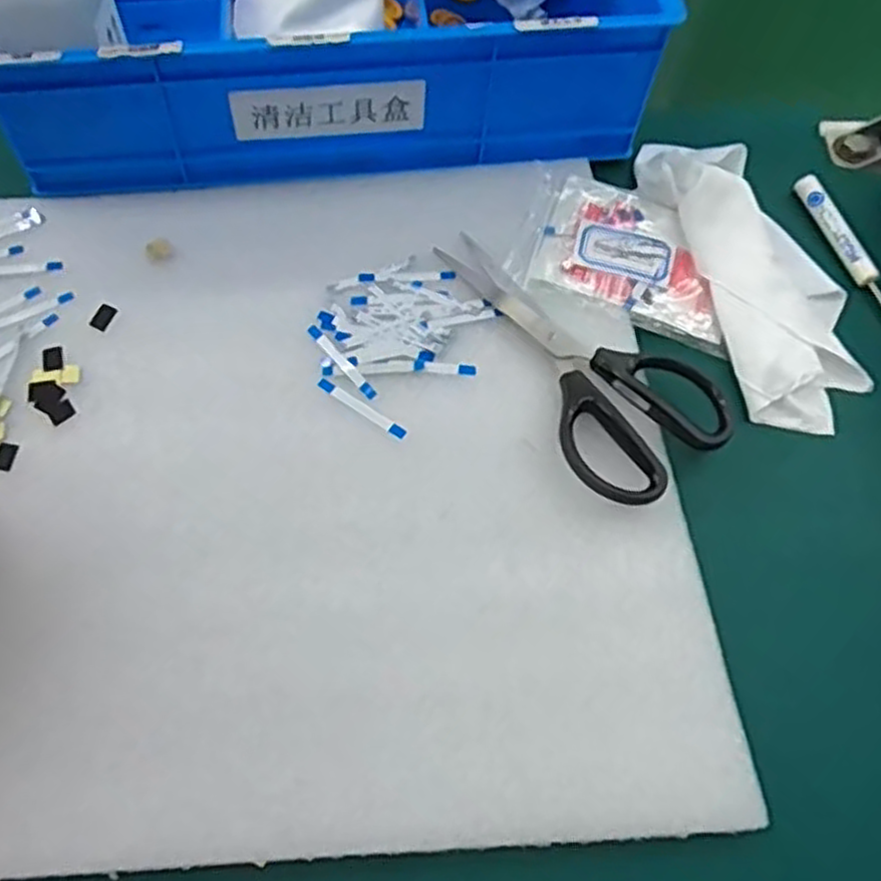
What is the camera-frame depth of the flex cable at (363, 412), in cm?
36.6
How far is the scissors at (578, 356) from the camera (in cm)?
36.8
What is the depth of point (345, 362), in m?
0.37
